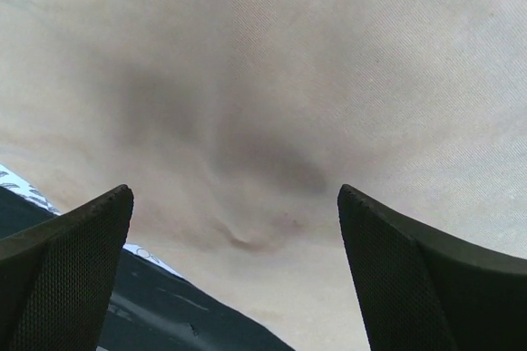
Question: Please say distance from gripper finger tip until the tan cloth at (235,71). [cm]
Answer: 5.1

